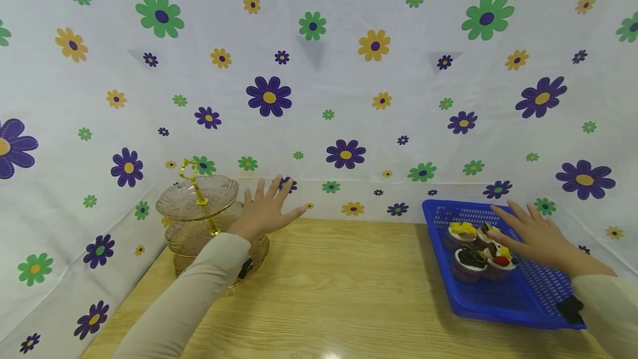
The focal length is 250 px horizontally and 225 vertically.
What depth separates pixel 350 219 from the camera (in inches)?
30.43

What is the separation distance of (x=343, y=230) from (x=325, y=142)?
0.312 meters

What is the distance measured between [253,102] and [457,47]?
0.424 metres

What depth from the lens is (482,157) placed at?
611mm

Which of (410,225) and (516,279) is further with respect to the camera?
(410,225)

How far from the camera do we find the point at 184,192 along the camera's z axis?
54.0cm

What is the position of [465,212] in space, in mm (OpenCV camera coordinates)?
(426, 105, 709)

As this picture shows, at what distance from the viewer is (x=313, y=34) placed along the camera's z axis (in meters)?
0.453

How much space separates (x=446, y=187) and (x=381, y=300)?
370mm

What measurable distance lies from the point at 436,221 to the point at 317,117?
46.6cm

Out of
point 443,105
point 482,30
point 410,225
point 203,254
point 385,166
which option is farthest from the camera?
point 410,225

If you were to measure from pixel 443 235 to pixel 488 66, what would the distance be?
1.526ft

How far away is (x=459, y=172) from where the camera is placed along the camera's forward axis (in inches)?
25.20

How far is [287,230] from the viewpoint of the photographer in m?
0.730

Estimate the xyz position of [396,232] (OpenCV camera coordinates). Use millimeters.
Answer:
(235, 178, 734)

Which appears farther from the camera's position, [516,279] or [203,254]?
[516,279]

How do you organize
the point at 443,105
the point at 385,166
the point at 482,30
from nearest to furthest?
the point at 482,30 → the point at 443,105 → the point at 385,166

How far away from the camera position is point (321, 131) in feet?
1.901

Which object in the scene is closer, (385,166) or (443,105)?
(443,105)

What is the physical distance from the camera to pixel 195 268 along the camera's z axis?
1.091 ft

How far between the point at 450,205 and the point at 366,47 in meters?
0.530

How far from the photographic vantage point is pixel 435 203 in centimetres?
69.8

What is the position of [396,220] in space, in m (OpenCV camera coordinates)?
(0.245, 0.141, 0.765)
